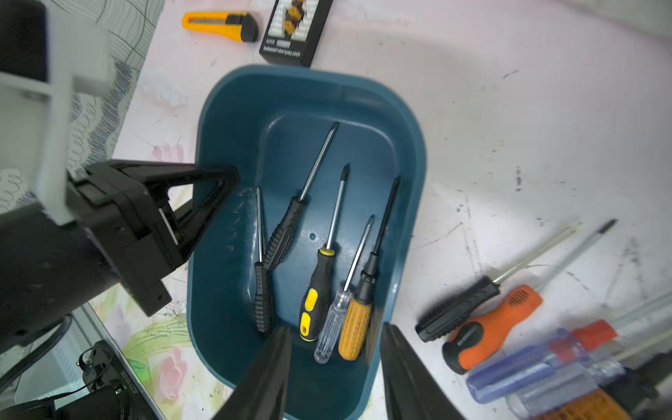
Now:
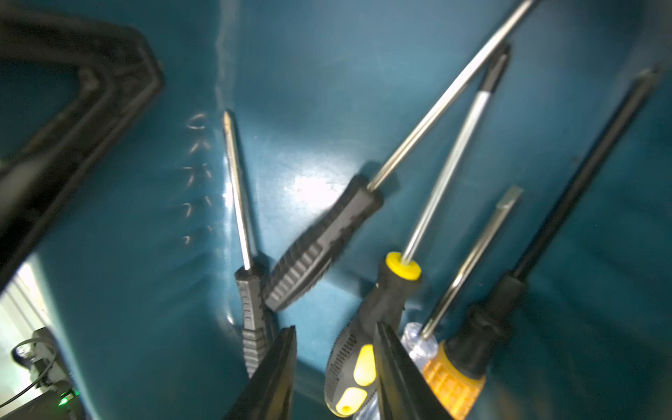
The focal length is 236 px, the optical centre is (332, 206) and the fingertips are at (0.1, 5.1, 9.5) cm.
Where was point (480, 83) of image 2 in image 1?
[341, 177]
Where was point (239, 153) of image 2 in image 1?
[261, 204]
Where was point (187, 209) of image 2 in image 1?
[234, 232]
